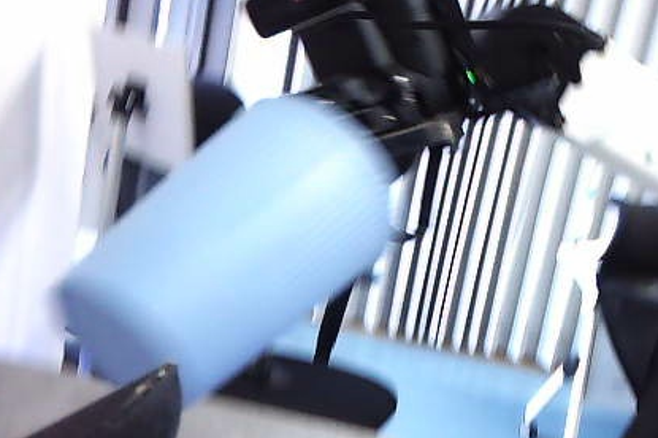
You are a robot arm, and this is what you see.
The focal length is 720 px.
How far forward until the jaws are level with the pale blue ribbed cup near <262, 226>?
A) 9.1 cm
B) 15.9 cm
C) 5.2 cm
-> B
The gripper needs to line up with the pale blue ribbed cup near <262, 226>; what side-to-side move does that take?
A) left 6.5 cm
B) right 6.5 cm
-> A
